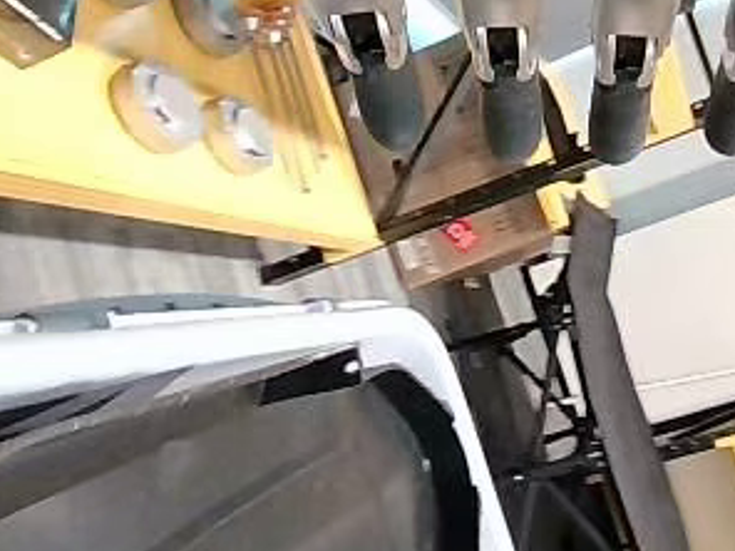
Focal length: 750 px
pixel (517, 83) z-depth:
0.158 m
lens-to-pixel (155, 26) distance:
0.829 m
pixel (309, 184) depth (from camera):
0.978 m
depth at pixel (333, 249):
1.098 m
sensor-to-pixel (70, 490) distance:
0.209 m
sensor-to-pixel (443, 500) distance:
0.369 m
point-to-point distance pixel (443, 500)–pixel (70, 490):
0.201 m
